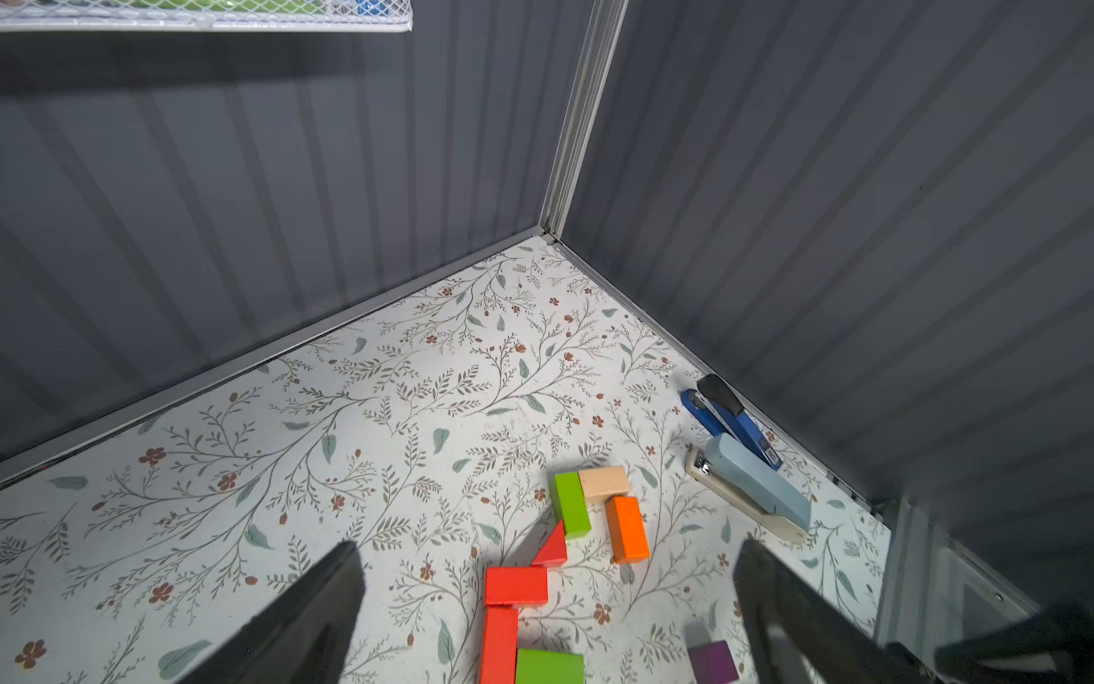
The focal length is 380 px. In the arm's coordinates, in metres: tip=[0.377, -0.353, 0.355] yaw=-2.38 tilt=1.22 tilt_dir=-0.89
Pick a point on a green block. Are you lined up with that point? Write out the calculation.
Green block: at (567, 497)
Spot straight below the gripper: (458, 670)
Error right in the image: about 0.096 m
Error up in the image: about 0.141 m
Image right, in the arm's axes = (cos(yaw), sin(yaw)) = (cos(-2.38), sin(-2.38)) = (-0.724, -0.690)
Image up, in the arm's axes = (-sin(yaw), cos(yaw)) = (0.690, -0.724)
Move = error right * image right + error up * image up = 0.096 * (-0.724, -0.690) + 0.141 * (0.690, -0.724) = (0.028, -0.168) m
New position = tip + move = (0.377, -0.353) + (0.028, -0.168) = (0.405, -0.521) m
Length of the move = sqrt(0.028^2 + (-0.168)^2) = 0.170 m
Lined up (within 0.02 m)? 0.170 >= 0.02, so no
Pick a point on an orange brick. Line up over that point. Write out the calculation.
Orange brick: at (624, 516)
Spot straight below the gripper: (458, 670)
Error right in the image: about 0.161 m
Error up in the image: about 0.127 m
Image right, in the arm's axes = (cos(yaw), sin(yaw)) = (cos(-2.38), sin(-2.38)) = (-0.724, -0.690)
Image up, in the arm's axes = (-sin(yaw), cos(yaw)) = (0.690, -0.724)
Move = error right * image right + error up * image up = 0.161 * (-0.724, -0.690) + 0.127 * (0.690, -0.724) = (-0.029, -0.203) m
New position = tip + move = (0.377, -0.353) + (-0.029, -0.203) = (0.348, -0.556) m
Length of the move = sqrt((-0.029)^2 + (-0.203)^2) = 0.205 m
Lined up to begin with (within 0.02 m)? 0.205 >= 0.02, so no
